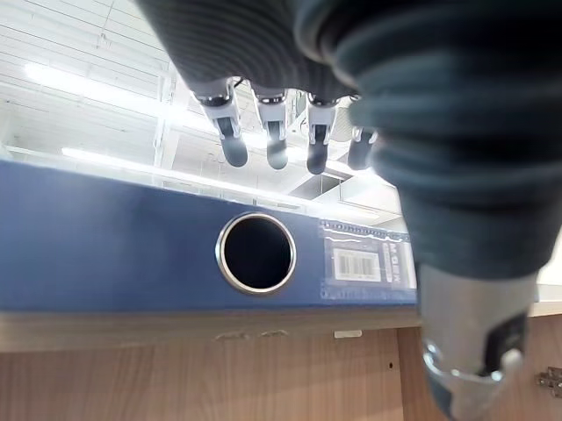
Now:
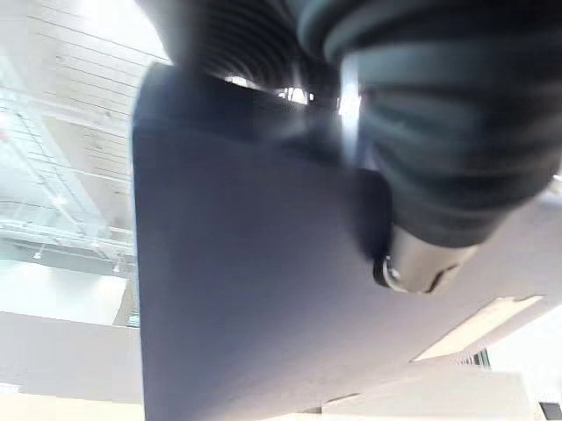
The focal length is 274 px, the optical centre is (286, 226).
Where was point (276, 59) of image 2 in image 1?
on the gripper
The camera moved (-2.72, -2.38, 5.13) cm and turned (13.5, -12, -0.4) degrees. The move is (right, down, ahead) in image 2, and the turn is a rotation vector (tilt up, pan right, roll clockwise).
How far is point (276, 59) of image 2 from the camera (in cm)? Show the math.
In image 1: it moves with the camera, so can't triangulate
Depth by eye ~ 7.0 cm
